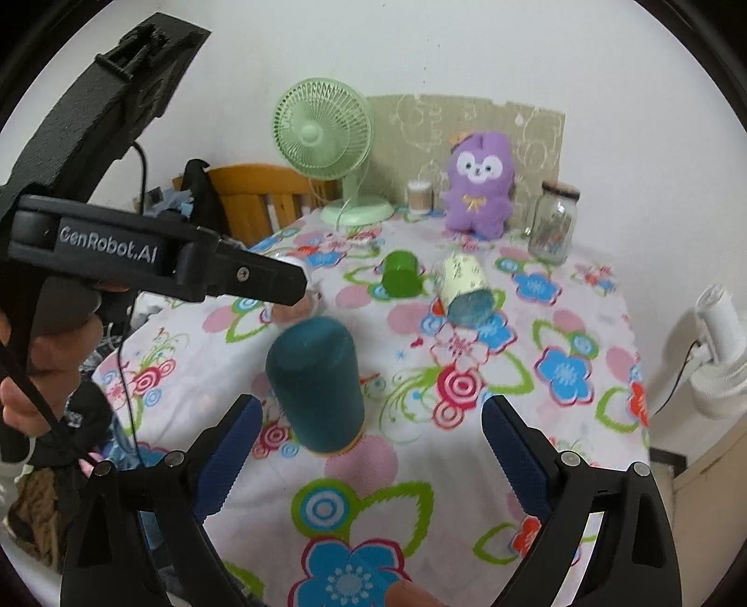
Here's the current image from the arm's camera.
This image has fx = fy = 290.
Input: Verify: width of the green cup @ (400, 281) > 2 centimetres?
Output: yes
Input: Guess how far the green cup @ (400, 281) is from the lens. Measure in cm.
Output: 36.3 centimetres
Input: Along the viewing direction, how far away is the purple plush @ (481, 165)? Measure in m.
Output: 0.458 metres
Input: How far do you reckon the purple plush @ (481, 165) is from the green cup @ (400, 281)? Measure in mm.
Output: 309 millimetres
